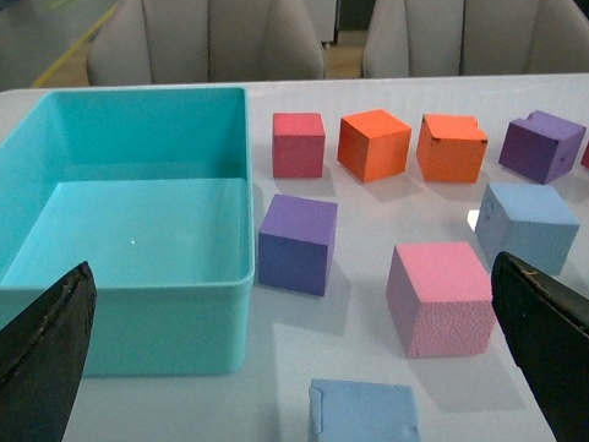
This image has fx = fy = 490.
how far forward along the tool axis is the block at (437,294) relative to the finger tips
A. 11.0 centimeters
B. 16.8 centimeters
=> B
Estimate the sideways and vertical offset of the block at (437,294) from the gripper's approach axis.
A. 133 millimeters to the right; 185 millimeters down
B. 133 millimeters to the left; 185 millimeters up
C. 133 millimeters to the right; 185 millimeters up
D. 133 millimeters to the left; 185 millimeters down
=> A
